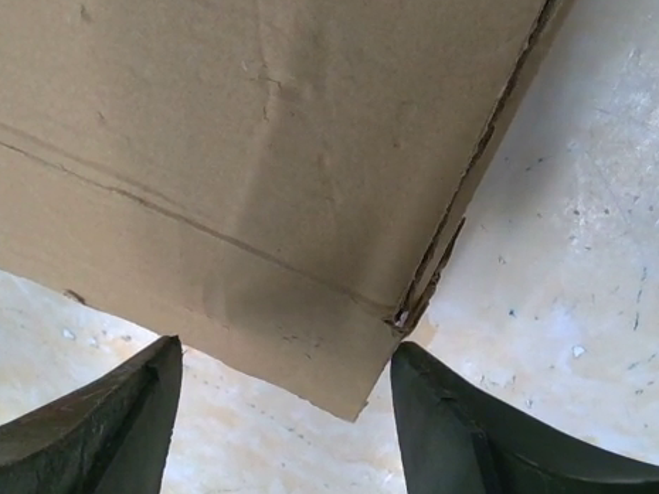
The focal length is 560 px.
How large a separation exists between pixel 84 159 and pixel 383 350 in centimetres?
8.7

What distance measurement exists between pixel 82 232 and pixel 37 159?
0.072ft

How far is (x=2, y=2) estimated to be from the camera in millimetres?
118

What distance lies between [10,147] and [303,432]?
0.190 meters

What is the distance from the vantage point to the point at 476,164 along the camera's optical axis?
0.110m

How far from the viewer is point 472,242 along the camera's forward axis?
0.624 feet

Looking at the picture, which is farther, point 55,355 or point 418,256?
point 55,355

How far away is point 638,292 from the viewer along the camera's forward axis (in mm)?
180

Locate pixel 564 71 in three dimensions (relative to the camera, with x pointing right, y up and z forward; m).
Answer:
(0.063, 0.047, 0.156)

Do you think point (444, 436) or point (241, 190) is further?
point (241, 190)

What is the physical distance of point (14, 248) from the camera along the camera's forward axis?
0.521 ft

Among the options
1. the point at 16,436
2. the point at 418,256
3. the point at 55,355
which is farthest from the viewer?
the point at 55,355

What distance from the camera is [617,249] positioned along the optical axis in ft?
0.575

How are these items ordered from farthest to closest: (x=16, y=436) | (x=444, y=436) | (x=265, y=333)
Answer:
(x=265, y=333) > (x=444, y=436) > (x=16, y=436)

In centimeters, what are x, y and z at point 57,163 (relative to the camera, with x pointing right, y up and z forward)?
(-6.8, 2.1, 13.6)

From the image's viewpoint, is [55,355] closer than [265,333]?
No

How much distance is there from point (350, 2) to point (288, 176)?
0.036m

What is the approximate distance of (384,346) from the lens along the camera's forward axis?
0.446 ft

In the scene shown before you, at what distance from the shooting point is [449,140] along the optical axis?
108 mm

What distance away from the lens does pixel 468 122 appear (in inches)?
4.18

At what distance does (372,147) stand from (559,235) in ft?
0.309

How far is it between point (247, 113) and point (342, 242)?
0.113ft

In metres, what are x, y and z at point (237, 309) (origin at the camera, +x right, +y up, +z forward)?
(-0.024, -0.016, 0.144)
